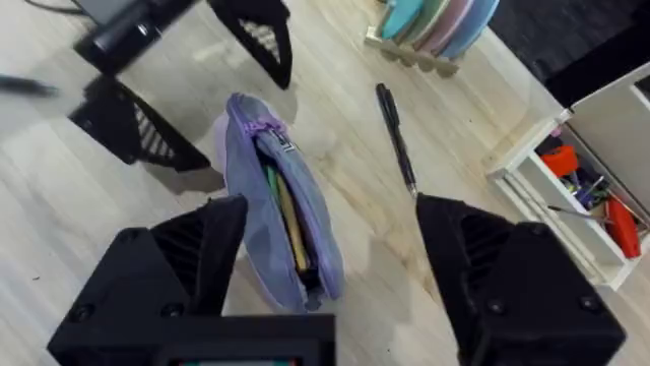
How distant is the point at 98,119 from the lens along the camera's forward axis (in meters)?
0.262

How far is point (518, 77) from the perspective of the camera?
0.497 metres

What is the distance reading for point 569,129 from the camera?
17.51 inches

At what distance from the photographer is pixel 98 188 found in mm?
375

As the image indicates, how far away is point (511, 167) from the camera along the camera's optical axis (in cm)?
41.9

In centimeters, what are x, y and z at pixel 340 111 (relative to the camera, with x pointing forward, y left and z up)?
(44.1, -1.3, 7.9)

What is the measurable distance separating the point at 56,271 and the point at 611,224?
0.596 meters

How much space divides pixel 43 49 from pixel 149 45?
0.736 feet

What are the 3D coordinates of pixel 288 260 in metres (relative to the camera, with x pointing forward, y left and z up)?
(0.311, 0.034, -0.070)

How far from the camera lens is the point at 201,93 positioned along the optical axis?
0.415 m

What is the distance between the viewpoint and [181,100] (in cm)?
40.9

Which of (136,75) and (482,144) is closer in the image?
(136,75)

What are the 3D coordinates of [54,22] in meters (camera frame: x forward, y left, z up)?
(0.402, 0.298, 0.168)

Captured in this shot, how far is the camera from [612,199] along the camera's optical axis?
445 mm

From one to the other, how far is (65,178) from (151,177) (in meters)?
0.081

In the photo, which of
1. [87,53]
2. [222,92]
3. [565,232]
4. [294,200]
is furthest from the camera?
[565,232]

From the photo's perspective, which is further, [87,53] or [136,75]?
[136,75]

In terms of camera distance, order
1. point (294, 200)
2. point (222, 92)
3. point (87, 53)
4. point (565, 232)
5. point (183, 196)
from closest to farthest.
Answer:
point (87, 53), point (294, 200), point (183, 196), point (222, 92), point (565, 232)

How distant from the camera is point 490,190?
454mm

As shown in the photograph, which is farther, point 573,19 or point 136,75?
point 573,19

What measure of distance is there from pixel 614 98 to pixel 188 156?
429 millimetres

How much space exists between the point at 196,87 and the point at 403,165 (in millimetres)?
251

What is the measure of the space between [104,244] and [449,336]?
14.66 inches
